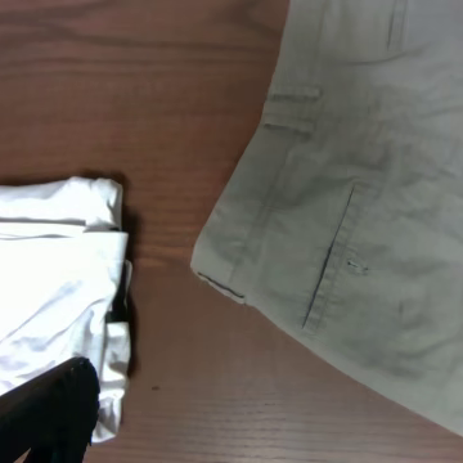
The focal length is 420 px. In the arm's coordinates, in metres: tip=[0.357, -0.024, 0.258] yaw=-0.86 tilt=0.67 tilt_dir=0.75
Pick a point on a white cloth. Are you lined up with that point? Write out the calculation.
White cloth: at (16, 296)
Going straight down, the gripper lands at: (295, 338)
Error right in the image ≈ -0.224 m
Error up in the image ≈ 0.032 m
Image right, in the arm's axes = (cos(yaw), sin(yaw)) = (cos(-0.86), sin(-0.86)) = (0.652, -0.758)
Image up, in the arm's axes = (-sin(yaw), cos(yaw)) = (0.758, 0.652)
Move = error right × image right + error up × image up = -0.224 × (0.652, -0.758) + 0.032 × (0.758, 0.652) = (-0.122, 0.191) m
Goal = tip + move = (0.357, -0.024) + (-0.122, 0.191) = (0.235, 0.167) m
Distance to move = √((-0.122)² + 0.191²) = 0.227 m
Lined up (within 0.02 m)? 0.227 ≥ 0.02, so no
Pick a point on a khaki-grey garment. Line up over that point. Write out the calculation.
Khaki-grey garment: at (449, 229)
Going straight down, the gripper lands at: (295, 338)
Error right in the image ≈ 0.137 m
Error up in the image ≈ 0.096 m
Image right, in the arm's axes = (cos(yaw), sin(yaw)) = (cos(-0.86), sin(-0.86)) = (0.652, -0.758)
Image up, in the arm's axes = (-sin(yaw), cos(yaw)) = (0.758, 0.652)
Move = error right × image right + error up × image up = 0.137 × (0.652, -0.758) + 0.096 × (0.758, 0.652) = (0.162, -0.041) m
Goal = tip + move = (0.357, -0.024) + (0.162, -0.041) = (0.519, -0.065) m
Distance to move = √(0.162² + (-0.041)²) = 0.167 m
Lined up before moving (within 0.02 m)? 0.167 ≥ 0.02, so no
